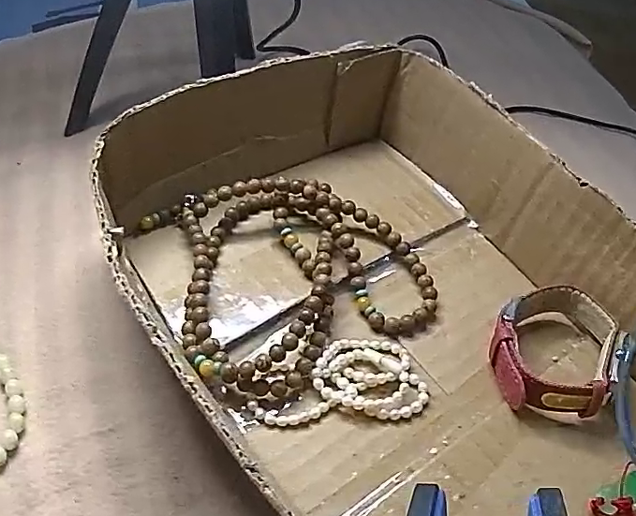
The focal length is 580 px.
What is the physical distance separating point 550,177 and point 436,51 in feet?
0.674

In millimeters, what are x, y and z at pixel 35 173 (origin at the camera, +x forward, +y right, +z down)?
(299, -163, -52)

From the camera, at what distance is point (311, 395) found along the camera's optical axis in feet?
0.713

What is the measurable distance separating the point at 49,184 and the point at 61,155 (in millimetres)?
24

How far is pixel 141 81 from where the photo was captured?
0.357 m

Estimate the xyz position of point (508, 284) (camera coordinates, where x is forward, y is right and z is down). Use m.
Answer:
(0.264, 0.090, 0.012)

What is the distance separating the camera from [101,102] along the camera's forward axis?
341 millimetres

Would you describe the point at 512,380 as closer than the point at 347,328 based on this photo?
Yes

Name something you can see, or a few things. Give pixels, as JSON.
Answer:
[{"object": "red-strapped watch", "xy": [554, 364]}, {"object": "cream bead strand", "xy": [367, 381]}]

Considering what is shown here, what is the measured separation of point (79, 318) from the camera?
240 millimetres

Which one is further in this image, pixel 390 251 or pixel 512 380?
pixel 390 251

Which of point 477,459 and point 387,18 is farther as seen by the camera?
point 387,18

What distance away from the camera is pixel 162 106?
0.236 m

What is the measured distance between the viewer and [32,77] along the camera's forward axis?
358mm

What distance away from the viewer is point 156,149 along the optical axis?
248 mm

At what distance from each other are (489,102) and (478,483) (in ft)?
0.564

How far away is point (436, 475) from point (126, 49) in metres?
0.346

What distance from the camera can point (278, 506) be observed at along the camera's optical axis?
13.2 cm
